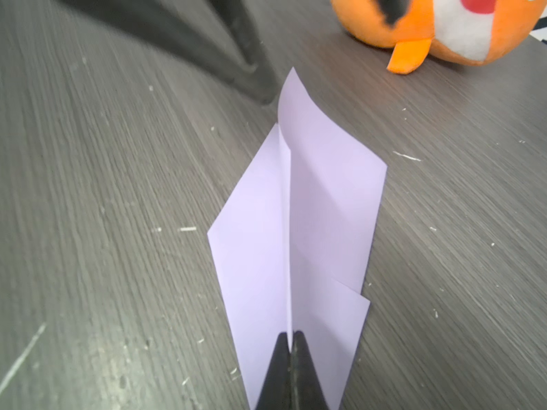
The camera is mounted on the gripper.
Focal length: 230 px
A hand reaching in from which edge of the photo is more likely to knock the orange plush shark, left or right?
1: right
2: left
1
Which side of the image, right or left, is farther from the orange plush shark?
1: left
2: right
1
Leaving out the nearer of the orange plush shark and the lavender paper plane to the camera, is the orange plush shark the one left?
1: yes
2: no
1
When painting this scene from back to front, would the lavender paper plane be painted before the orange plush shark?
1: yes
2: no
2
